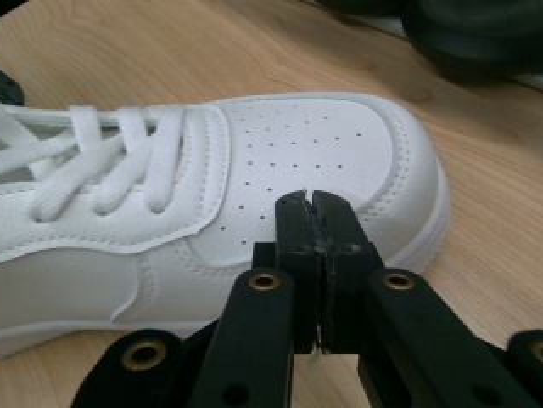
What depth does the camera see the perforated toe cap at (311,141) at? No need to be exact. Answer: roughly 13 centimeters
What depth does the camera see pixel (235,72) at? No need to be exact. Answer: roughly 25 centimeters
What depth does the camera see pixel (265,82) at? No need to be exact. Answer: roughly 24 centimeters
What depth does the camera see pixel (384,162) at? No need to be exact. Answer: roughly 12 centimeters
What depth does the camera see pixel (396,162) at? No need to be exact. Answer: roughly 12 centimeters
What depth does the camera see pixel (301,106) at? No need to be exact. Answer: roughly 15 centimeters
